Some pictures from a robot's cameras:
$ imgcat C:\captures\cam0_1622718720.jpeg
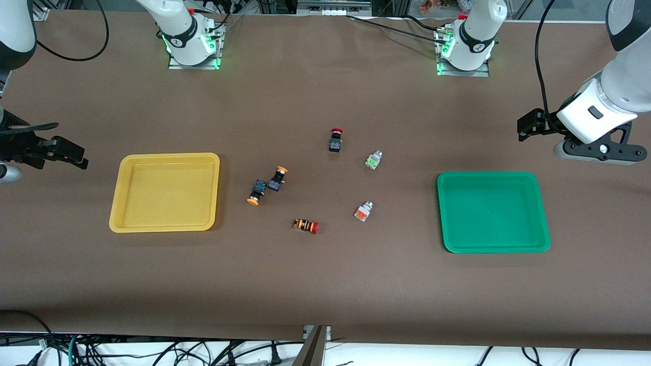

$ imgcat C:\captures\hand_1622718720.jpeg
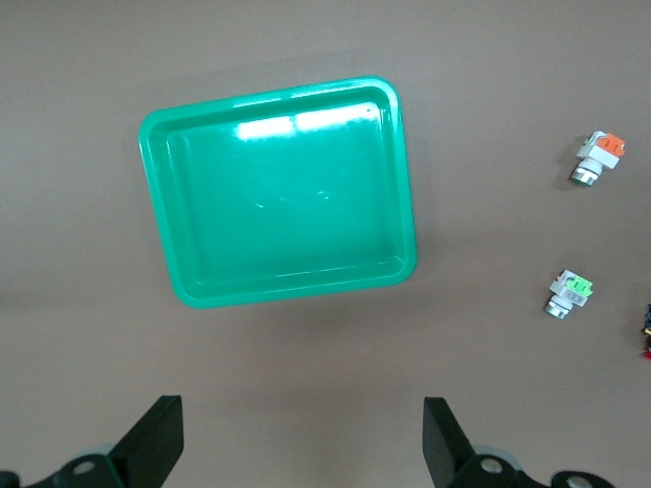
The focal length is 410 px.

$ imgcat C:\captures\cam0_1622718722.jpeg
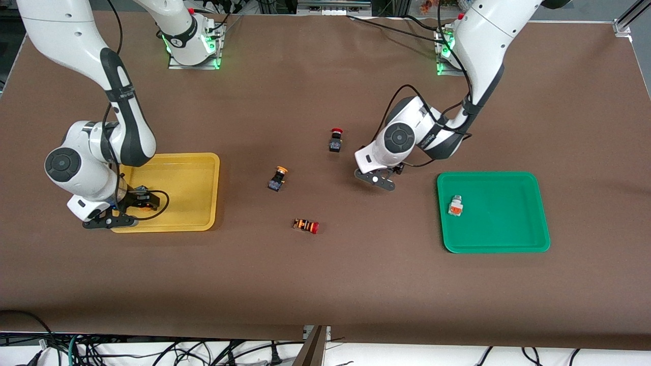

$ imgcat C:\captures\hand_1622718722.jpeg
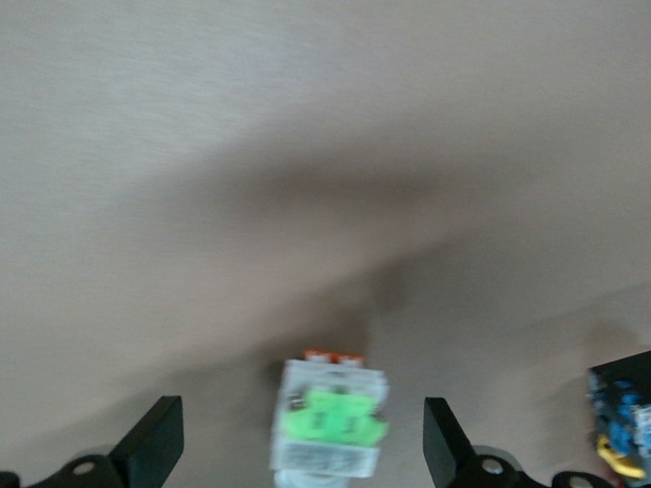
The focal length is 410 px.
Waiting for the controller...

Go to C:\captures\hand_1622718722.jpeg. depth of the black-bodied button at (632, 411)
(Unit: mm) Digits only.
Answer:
162
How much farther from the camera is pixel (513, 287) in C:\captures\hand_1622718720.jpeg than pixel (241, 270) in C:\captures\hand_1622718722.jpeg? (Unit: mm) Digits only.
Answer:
406
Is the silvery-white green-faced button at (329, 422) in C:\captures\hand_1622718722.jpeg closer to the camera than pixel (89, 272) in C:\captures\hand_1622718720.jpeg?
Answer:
Yes
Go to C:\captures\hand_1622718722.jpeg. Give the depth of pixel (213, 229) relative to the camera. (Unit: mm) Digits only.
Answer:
150
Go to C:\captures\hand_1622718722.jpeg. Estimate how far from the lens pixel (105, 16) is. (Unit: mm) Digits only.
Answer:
129
